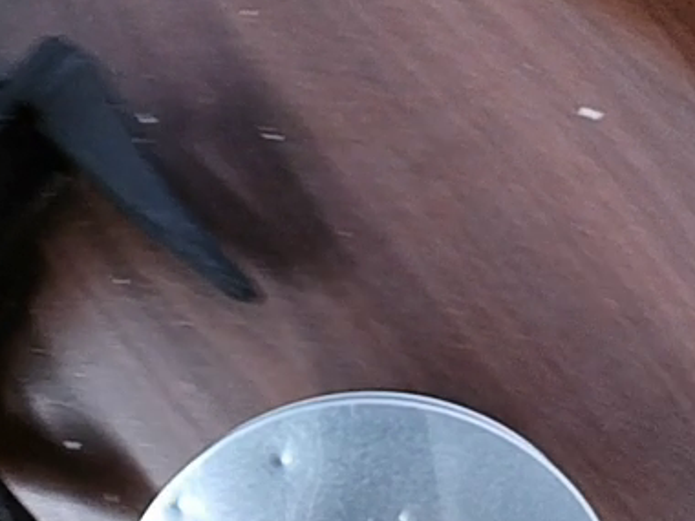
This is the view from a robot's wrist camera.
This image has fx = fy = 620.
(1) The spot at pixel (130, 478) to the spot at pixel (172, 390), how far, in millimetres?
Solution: About 33 millimetres apart.
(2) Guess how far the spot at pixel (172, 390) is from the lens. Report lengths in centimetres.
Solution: Close to 19.0 centimetres.
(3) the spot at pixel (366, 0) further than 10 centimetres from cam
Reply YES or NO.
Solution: YES
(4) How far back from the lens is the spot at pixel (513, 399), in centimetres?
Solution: I'd estimate 18.5 centimetres.
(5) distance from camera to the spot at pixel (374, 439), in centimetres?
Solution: Maybe 8.9 centimetres.
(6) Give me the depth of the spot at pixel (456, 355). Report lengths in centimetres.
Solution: The depth is 18.9 centimetres.
